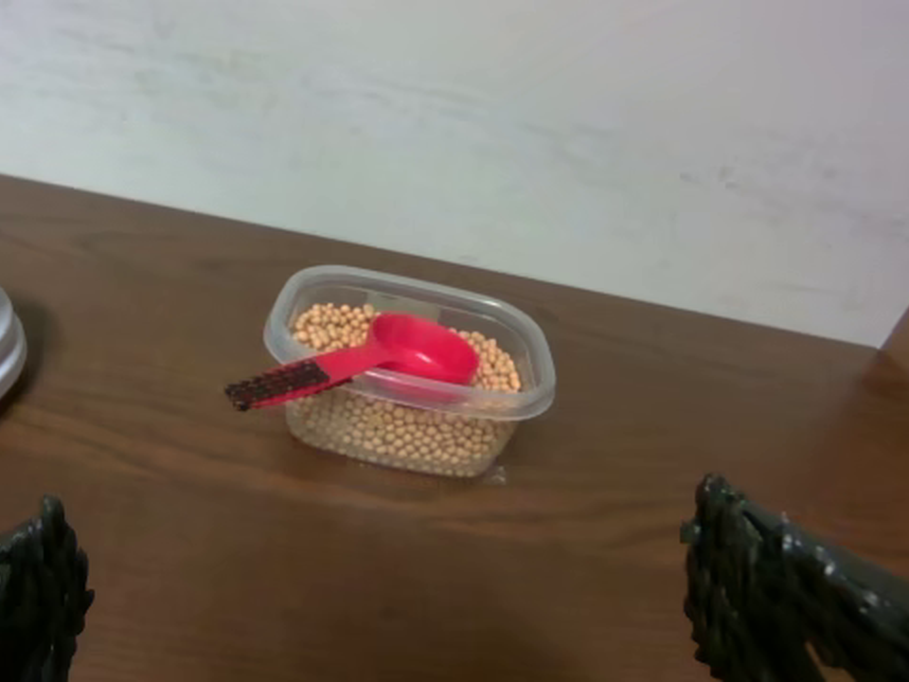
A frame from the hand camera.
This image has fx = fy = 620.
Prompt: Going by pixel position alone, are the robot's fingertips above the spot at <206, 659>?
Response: yes

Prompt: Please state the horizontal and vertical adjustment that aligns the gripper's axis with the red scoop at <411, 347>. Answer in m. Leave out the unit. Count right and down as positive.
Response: [0.022, 0.080]

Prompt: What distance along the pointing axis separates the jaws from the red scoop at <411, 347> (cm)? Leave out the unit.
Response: 24.5

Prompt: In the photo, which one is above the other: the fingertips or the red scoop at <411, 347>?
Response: the red scoop at <411, 347>

